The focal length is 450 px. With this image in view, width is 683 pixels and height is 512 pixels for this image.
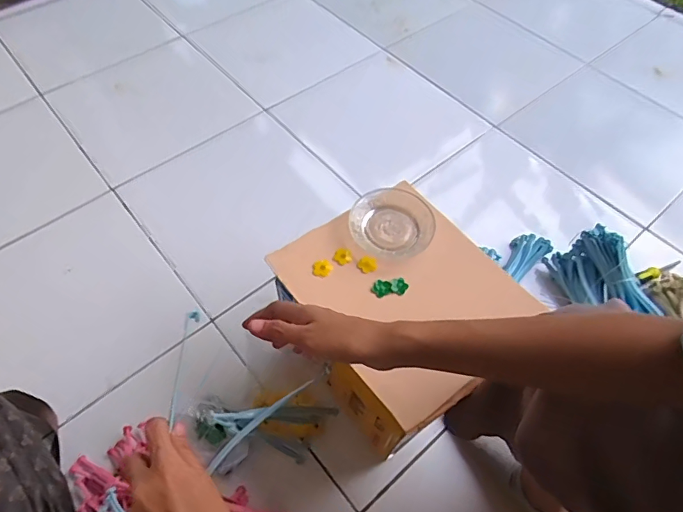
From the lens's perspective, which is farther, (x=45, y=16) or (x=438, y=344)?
(x=45, y=16)

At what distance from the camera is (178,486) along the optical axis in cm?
32.4

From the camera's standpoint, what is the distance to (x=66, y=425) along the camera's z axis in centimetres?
69.4

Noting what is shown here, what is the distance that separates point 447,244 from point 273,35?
42.78 inches

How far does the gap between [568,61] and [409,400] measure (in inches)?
50.04

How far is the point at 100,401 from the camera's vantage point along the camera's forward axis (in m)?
0.728

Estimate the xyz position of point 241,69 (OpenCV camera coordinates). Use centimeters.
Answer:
(-33.2, -62.0, 149.2)

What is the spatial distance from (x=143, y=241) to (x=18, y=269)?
0.725 ft

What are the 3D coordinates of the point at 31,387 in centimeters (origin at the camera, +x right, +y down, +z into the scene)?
(-56.3, 23.9, 81.6)

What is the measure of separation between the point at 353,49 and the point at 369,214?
96.4 centimetres

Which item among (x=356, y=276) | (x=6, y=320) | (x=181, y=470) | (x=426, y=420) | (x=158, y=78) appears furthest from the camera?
(x=158, y=78)

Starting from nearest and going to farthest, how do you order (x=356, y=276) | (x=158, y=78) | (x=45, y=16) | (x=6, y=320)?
(x=356, y=276), (x=6, y=320), (x=158, y=78), (x=45, y=16)

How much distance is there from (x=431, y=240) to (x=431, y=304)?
84 mm

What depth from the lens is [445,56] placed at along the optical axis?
149.1 cm

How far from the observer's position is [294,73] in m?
1.499

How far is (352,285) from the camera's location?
574 mm

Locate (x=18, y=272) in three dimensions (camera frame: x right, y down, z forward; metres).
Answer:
(-0.605, 0.032, 0.841)

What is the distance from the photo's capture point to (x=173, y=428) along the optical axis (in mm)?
367

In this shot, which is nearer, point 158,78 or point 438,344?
point 438,344

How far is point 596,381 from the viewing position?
0.327m

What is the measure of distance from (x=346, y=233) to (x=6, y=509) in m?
0.529

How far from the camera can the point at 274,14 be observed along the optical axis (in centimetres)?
130.1

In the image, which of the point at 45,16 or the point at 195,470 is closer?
the point at 195,470
